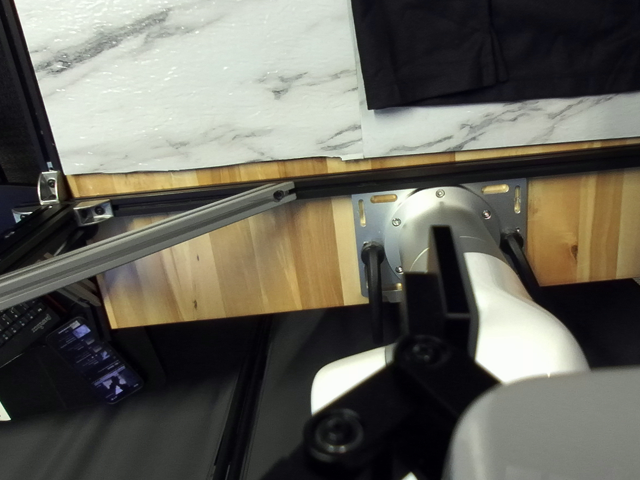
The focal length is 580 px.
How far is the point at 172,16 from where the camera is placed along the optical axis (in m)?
0.549

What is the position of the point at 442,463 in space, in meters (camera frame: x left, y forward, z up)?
(-0.023, 0.107, -0.042)

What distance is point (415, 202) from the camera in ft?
1.940

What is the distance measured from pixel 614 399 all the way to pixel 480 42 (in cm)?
51.8

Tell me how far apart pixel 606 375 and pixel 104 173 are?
0.600m

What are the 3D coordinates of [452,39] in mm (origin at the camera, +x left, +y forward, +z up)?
(-126, 535, 190)

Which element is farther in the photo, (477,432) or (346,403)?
(346,403)

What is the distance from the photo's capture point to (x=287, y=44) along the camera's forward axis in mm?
552

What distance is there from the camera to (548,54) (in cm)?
53.8

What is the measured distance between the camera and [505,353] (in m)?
0.334

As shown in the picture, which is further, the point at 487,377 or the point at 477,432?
the point at 487,377

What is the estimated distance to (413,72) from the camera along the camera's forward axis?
21.49 inches

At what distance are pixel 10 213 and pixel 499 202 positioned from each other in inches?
26.09

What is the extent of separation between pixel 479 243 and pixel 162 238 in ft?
0.876

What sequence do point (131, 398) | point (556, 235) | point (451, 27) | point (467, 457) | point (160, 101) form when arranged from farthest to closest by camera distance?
1. point (131, 398)
2. point (556, 235)
3. point (160, 101)
4. point (451, 27)
5. point (467, 457)

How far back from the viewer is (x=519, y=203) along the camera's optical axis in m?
0.602

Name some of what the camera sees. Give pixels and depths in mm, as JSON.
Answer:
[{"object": "black rail", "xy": [621, 156], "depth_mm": 568}]

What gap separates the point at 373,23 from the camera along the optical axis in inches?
21.07
